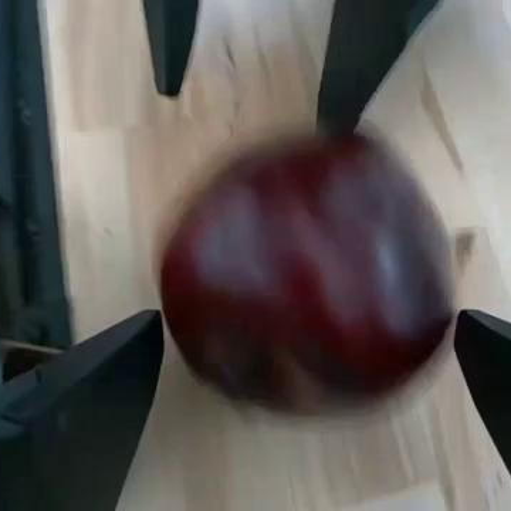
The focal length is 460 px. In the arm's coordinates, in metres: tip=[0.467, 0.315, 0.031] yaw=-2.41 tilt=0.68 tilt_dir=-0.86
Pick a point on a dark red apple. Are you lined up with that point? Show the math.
Dark red apple: pixel (307, 288)
Going straight down, the gripper lands at: (317, 329)
Offset right in the image: about -0.004 m
Offset up in the image: about 0.004 m
Image right, in the arm's axes = (cos(yaw), sin(yaw)) = (cos(-2.41), sin(-2.41)) = (-0.744, -0.668)
Image up, in the arm's axes = (-sin(yaw), cos(yaw)) = (0.668, -0.744)
Move = offset right * image right + offset up * image up = -0.004 * (-0.744, -0.668) + 0.004 * (0.668, -0.744) = (0.006, 0.000) m
Goal = tip + move = (0.467, 0.315) + (0.006, 0.000) = (0.473, 0.315) m
Length of the move = sqrt(0.006^2 + 0.000^2) = 0.006 m
Lined up (within 0.02 m)? 0.006 < 0.02, so yes
